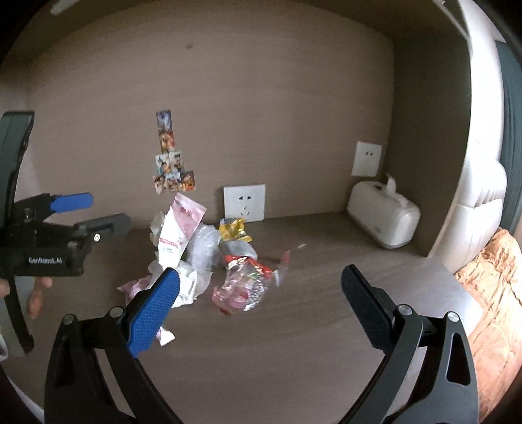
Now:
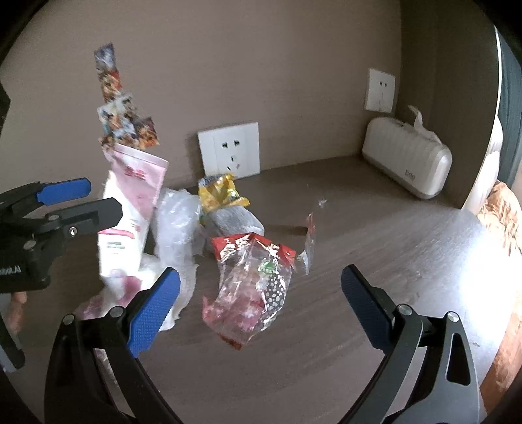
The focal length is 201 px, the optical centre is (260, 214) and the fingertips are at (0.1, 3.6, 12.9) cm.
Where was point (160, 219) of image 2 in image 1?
[196, 240]
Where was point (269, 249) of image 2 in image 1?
[257, 267]
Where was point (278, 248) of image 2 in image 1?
[262, 268]
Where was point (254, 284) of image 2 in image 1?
[245, 283]
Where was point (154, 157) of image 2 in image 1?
[199, 205]
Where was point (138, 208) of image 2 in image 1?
[184, 232]
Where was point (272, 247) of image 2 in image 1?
[259, 266]
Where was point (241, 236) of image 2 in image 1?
[241, 257]
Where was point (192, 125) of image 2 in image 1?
[220, 181]
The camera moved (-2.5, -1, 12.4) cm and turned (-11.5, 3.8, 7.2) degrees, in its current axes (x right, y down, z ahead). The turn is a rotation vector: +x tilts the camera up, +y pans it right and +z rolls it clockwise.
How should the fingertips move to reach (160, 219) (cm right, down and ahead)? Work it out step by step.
In image 1: (196, 240)
Lens distortion: too large to triangulate
Depth ≈ 15.6 cm
Right of the camera ≈ -8.5 cm
Down from the camera ≈ 0.4 cm
From the fingertips = (right, down, depth) - fingertips = (-8.5, 0.4, 15.6) - (0.1, 3.6, 12.9) = (-8.6, -3.2, 2.7) cm
If I closed now, would that point be between the fingertips? no
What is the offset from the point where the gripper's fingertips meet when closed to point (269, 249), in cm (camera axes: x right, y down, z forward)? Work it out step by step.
In image 1: (257, 267)
Lens distortion: too large to triangulate
Depth ≈ 16.6 cm
Right of the camera = (x - centre x) · depth / focal length = (269 - 260) · 16.6 / 201 = 0.7 cm
Down from the camera = (y - centre y) · depth / focal length = (249 - 214) · 16.6 / 201 = 2.9 cm
From the fingertips = (right, down, depth) - fingertips = (0.7, 2.9, 16.6) - (0.1, 3.6, 12.9) = (0.6, -0.7, 3.7) cm
If I closed now, would that point be between the fingertips? no
